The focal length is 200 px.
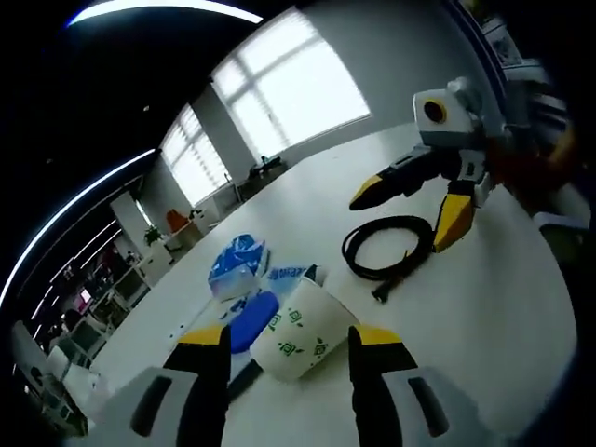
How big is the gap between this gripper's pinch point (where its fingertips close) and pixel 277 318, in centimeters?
4.3

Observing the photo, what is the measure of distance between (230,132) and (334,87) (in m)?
1.917

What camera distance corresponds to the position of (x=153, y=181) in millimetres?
4888

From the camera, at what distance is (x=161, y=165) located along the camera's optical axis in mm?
4340

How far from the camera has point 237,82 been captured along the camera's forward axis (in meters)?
2.271

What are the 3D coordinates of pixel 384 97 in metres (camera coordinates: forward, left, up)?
(1.525, -0.922, 1.439)

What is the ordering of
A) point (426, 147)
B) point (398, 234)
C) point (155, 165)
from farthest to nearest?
point (155, 165) > point (398, 234) > point (426, 147)

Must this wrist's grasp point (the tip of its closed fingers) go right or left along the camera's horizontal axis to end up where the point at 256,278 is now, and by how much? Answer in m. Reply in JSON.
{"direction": "left", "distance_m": 0.064}

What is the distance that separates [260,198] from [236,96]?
252.8 centimetres

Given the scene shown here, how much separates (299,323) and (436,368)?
0.412 ft

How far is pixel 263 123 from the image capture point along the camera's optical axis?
8.379 ft

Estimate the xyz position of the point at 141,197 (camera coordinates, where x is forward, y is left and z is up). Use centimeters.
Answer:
(524.5, 536.8, 131.9)

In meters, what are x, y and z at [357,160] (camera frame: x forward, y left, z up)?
(0.797, -0.272, 0.331)

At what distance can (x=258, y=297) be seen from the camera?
27.9cm

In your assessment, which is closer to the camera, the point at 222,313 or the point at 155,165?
the point at 222,313

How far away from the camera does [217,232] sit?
92.9 centimetres

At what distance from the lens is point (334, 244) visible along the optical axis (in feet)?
1.108

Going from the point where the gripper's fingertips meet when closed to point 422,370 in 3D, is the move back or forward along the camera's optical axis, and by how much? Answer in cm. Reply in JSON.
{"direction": "back", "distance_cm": 7.3}

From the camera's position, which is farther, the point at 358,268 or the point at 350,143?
the point at 350,143

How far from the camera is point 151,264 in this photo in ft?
8.591

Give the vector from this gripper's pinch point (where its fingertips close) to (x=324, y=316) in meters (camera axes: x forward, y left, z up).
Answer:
(0.023, -0.026, -0.013)

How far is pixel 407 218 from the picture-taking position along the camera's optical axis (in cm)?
26.8

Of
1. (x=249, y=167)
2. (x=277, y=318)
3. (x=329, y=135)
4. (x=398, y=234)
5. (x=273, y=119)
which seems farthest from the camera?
(x=249, y=167)

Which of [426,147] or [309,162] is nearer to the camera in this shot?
[426,147]

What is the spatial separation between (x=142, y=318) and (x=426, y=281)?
31.06 inches

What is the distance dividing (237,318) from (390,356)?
0.235 m

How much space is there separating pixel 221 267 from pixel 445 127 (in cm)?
39.1
